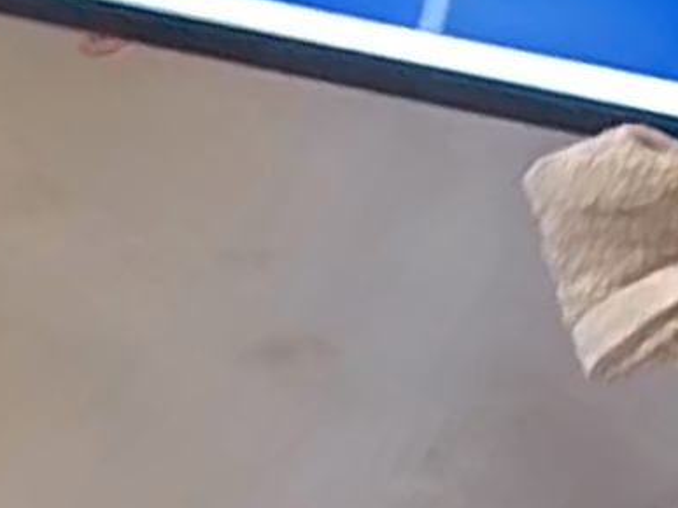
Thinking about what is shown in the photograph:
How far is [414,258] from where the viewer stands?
149.6cm

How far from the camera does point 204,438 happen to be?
1446 millimetres

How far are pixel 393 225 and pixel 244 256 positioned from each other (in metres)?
0.176

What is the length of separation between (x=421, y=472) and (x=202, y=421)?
0.791ft

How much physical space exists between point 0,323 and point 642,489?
2.486ft

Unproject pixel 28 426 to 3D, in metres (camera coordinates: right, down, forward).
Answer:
(-0.360, 0.198, 1.554)

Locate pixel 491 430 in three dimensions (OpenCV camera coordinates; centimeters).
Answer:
(16.1, 18.5, 144.1)

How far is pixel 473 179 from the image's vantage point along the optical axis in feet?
4.881

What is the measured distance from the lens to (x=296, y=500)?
1412 millimetres

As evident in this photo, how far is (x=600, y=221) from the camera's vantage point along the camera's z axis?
0.522 m

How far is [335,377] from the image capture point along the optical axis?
4.814ft

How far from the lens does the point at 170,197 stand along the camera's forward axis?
1571 millimetres

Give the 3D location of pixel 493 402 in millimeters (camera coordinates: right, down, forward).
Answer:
(164, 156, 1446)

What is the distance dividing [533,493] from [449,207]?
0.319 m

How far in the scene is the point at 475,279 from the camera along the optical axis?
1478 millimetres

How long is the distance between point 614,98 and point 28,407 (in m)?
1.021

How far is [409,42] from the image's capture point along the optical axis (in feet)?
2.387

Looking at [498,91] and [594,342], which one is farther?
[498,91]

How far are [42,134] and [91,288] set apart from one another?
0.202 metres
